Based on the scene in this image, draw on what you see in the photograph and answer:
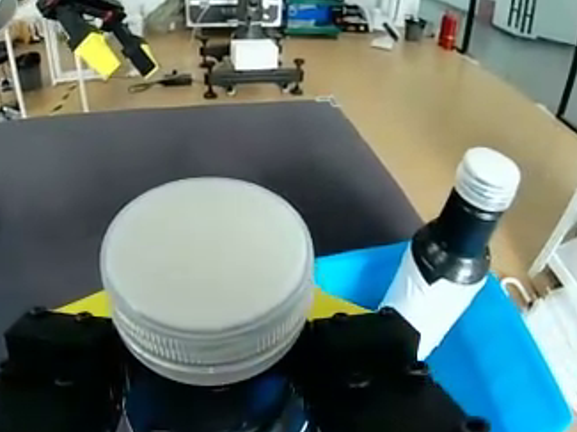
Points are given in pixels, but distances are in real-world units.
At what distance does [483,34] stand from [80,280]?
4.309 metres

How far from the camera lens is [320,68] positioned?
2.905 metres

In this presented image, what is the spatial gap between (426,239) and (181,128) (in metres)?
0.468

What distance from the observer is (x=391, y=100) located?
2546mm

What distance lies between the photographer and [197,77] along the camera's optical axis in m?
2.595

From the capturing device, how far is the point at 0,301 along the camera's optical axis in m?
0.296

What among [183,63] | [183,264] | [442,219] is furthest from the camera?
[183,63]

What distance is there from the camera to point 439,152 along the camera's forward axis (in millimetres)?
2101

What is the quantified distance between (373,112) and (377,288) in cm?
222.2

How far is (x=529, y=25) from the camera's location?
8.965ft

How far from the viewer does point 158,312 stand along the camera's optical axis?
0.061 meters

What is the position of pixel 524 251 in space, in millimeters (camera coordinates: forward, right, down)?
(1525, 1120, 216)

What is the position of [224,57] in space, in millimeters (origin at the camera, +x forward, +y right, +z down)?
(2627, -467, -1188)

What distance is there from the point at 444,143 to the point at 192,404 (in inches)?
93.34

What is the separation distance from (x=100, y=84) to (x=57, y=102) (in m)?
0.395

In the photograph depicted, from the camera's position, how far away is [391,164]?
197.2 cm

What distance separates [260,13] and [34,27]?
282.6 centimetres

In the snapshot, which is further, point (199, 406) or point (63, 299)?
point (63, 299)

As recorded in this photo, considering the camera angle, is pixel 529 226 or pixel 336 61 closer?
pixel 529 226

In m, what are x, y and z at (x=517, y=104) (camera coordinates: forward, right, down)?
(2.789, 2.076, -0.867)

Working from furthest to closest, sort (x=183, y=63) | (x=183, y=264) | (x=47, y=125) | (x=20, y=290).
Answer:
(x=183, y=63)
(x=47, y=125)
(x=20, y=290)
(x=183, y=264)

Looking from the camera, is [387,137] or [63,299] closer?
[63,299]

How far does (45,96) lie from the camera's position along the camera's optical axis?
220.5 cm
